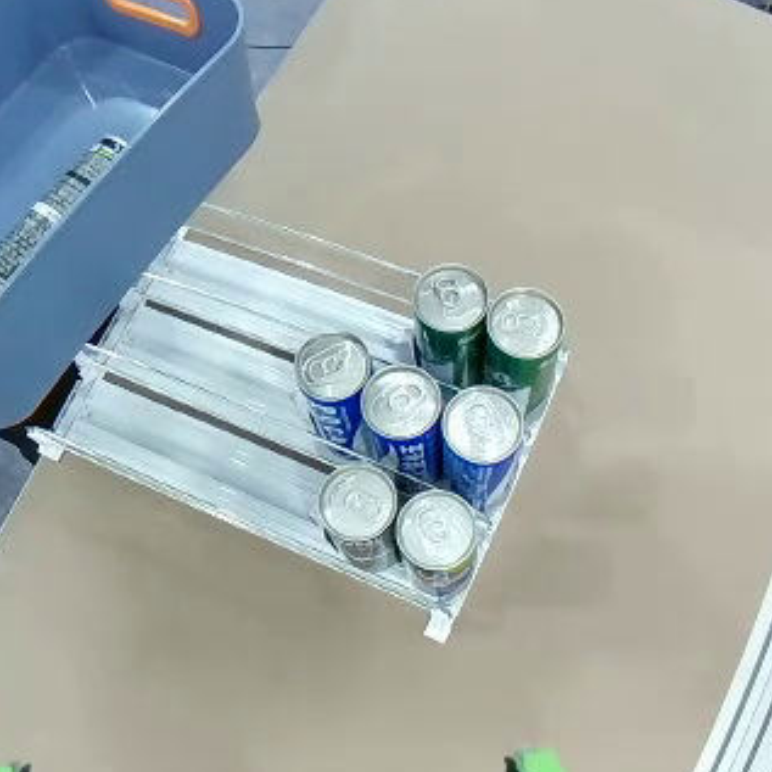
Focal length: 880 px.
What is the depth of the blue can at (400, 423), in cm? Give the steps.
Actual size ≈ 4.6 cm
Endpoints: (366, 423), (439, 423)
Size in the image = 439 - 366 = 73 px
Depth = focal length * actual size / size in the image = 880 * 4.6 / 73 = 55.5 cm
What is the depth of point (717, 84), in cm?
72.1
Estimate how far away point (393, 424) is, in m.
0.549
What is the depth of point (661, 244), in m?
0.692
